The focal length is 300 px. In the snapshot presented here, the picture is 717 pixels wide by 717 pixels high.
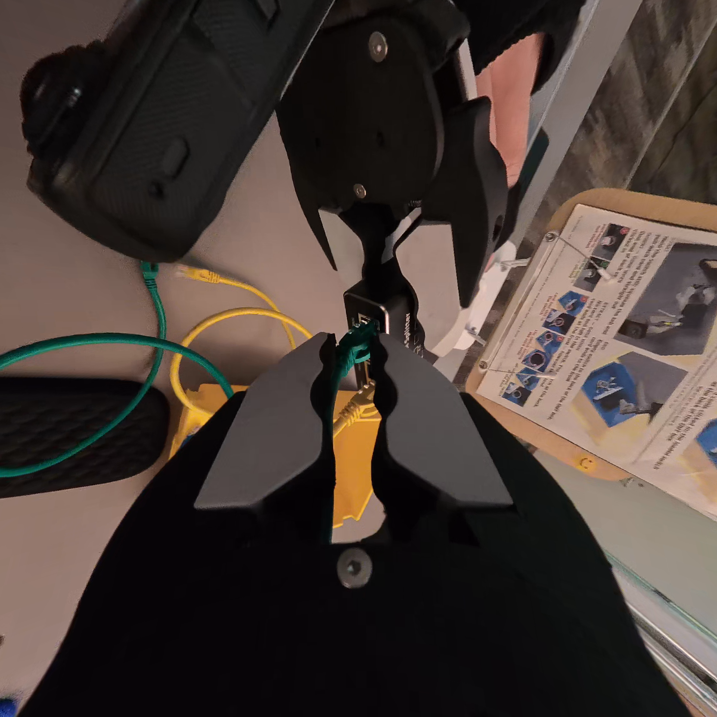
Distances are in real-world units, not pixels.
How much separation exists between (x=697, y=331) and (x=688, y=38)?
118.87 inches

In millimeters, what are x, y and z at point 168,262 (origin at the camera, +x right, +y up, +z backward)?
(-42, 21, -66)

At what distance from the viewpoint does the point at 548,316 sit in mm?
413

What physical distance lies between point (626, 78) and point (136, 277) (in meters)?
2.708

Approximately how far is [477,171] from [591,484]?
15.256ft

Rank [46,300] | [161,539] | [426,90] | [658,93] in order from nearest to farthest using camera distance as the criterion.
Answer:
[161,539]
[426,90]
[46,300]
[658,93]

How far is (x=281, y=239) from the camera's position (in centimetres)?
34.7

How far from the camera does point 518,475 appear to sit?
70 mm

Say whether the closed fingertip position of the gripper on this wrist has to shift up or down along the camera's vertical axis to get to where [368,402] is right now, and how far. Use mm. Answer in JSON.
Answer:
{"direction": "down", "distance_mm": 29}

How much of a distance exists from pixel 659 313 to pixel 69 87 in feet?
1.669

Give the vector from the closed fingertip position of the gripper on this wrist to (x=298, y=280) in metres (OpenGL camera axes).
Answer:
(-0.075, 0.092, -0.234)

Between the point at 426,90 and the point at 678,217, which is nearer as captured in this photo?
the point at 426,90

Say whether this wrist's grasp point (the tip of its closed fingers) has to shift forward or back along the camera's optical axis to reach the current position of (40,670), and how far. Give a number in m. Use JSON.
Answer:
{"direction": "forward", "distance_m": 0.294}

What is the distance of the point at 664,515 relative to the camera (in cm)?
310.9

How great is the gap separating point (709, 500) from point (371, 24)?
0.548m

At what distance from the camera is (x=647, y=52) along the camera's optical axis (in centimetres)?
171.1

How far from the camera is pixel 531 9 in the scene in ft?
0.272

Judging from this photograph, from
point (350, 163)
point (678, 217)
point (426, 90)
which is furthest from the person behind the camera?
point (678, 217)

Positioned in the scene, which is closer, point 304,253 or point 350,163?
point 350,163

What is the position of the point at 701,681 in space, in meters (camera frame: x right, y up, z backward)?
(3.254, -3.062, -2.854)

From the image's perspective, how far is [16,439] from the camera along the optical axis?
10.87 inches

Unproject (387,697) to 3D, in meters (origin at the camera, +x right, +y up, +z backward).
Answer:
(0.004, -0.043, -0.038)

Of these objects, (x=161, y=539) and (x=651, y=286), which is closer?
(x=161, y=539)

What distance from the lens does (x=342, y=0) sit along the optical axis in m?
0.075

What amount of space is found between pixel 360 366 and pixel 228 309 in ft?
0.813

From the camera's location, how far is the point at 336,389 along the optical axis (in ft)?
0.423

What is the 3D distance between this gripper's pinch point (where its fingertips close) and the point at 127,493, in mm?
410
